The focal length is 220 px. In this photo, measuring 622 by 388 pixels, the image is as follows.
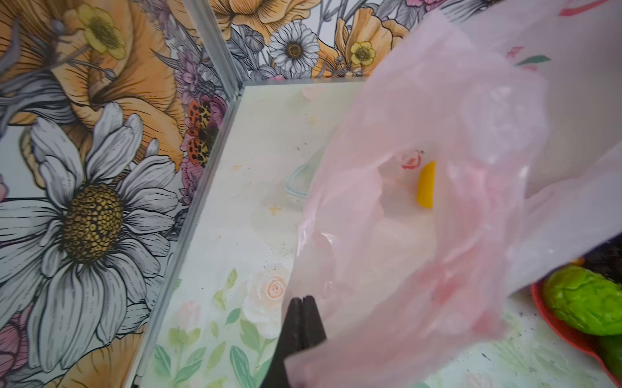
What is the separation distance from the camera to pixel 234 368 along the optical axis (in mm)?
320

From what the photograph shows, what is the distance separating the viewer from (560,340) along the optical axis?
281mm

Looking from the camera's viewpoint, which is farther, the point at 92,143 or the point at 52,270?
the point at 92,143

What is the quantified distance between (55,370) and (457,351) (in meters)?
0.522

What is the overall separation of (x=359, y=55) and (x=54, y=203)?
610 millimetres

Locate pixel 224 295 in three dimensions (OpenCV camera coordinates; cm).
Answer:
(-13.3, 17.1, 36.8)

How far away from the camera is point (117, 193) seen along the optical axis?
1.129 feet

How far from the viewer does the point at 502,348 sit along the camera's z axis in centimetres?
28.5

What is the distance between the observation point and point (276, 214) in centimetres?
41.9

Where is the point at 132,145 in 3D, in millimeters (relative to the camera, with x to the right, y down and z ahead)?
(-284, -64, 365)

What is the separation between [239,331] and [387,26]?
2.039 ft

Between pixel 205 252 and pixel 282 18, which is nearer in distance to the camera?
pixel 205 252

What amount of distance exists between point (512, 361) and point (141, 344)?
1.876 feet

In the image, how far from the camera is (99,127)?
1.029 ft

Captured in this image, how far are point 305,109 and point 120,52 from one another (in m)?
0.349

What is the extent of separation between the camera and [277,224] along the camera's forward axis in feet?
1.343

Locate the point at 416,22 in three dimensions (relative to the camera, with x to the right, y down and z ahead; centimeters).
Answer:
(23.9, -32.5, 46.1)

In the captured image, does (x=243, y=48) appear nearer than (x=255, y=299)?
No

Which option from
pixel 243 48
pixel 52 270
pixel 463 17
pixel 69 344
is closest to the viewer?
pixel 52 270

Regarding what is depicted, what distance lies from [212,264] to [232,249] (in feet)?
0.136

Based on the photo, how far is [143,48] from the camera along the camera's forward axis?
37.2 cm

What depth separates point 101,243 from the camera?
1.063 ft

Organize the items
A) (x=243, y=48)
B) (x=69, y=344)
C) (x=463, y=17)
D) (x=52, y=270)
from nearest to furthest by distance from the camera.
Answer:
(x=52, y=270)
(x=69, y=344)
(x=463, y=17)
(x=243, y=48)
